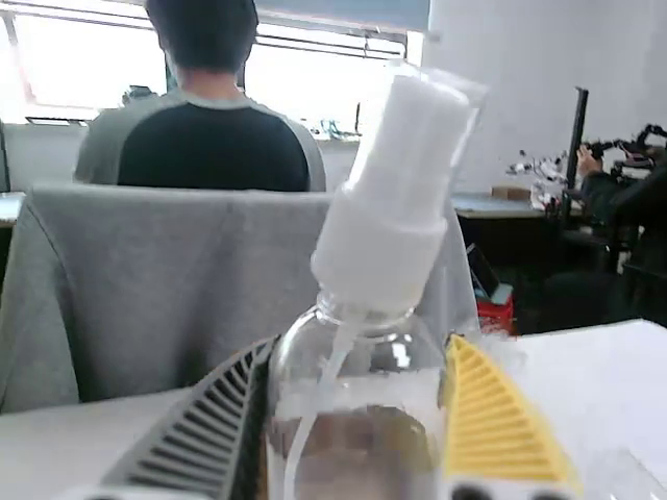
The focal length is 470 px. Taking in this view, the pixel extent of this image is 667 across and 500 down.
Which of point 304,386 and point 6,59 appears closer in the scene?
point 304,386

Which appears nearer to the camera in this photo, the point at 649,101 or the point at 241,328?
the point at 241,328

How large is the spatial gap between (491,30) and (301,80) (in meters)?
1.081

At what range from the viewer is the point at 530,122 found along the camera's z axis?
2.780 metres

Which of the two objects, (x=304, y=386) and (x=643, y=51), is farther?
(x=643, y=51)

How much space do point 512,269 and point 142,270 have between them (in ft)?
6.387

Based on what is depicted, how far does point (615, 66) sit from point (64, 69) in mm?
2946

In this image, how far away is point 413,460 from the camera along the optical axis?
0.322ft

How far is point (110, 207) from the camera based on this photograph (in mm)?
449

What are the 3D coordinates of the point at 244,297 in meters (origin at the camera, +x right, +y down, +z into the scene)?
(-0.097, 0.049, 0.502)

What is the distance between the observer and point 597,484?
0.346 metres

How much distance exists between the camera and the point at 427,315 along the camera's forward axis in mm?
590

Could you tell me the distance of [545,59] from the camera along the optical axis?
2.712m

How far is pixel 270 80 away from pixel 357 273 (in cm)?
251.2

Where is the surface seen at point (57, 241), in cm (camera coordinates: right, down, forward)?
(-26.1, -1.0, 44.5)

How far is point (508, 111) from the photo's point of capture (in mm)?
2735

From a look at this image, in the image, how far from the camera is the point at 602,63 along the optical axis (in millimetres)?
2776

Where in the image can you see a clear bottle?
(354,417)
